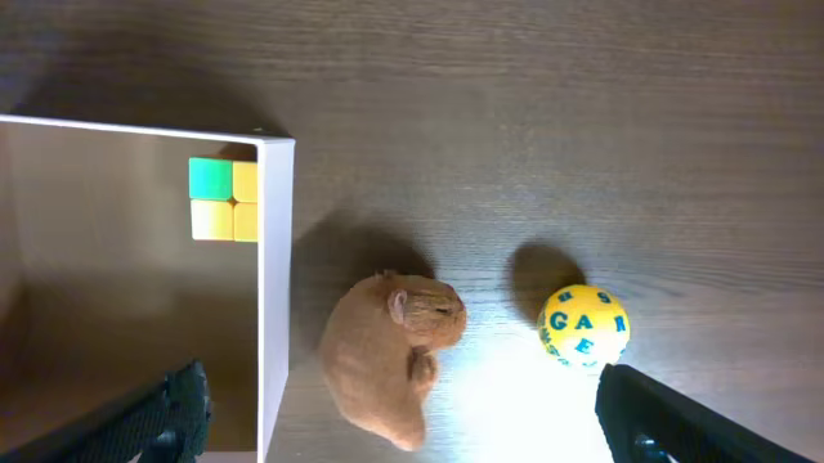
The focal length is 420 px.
Suppose the image is a map with north at the top. Is the coloured cube near column 210, row 171 north of the yellow letter ball?
Options: no | yes
yes
In the camera's view, which way would the coloured cube near column 210, row 171 need to slide to line up with the brown plush: left or right?
Options: left | right
right
If the coloured cube near column 210, row 171 were stacked directly on top of the yellow letter ball, which way would the coloured cube near column 210, row 171 have to shift sideways in the image: left or right?
Options: left | right
right
Would shoving the yellow letter ball rightward bring it closer to the middle of the picture?
Options: no | yes
no
Placing ten identical items end to end, which would make the shorter row: ten of the yellow letter ball or the coloured cube near column 210, row 171?
Options: the yellow letter ball | the coloured cube
the coloured cube
With a single light equally far from each, which of the yellow letter ball or the coloured cube near column 210, row 171 would shade a tinier patch of the surface behind it?
Options: the coloured cube | the yellow letter ball
the coloured cube
